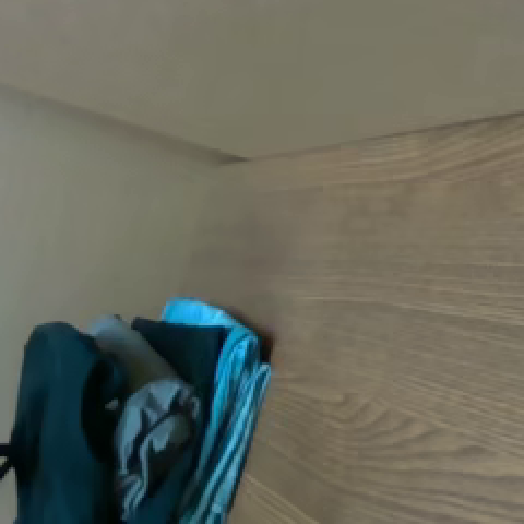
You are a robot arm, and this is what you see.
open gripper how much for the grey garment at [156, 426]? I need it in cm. 7.1 cm
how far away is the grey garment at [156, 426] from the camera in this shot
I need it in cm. 74.0 cm
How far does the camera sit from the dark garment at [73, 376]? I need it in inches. 28.3 in
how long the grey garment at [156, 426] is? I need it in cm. 11.7 cm
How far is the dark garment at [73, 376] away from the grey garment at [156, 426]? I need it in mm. 99 mm
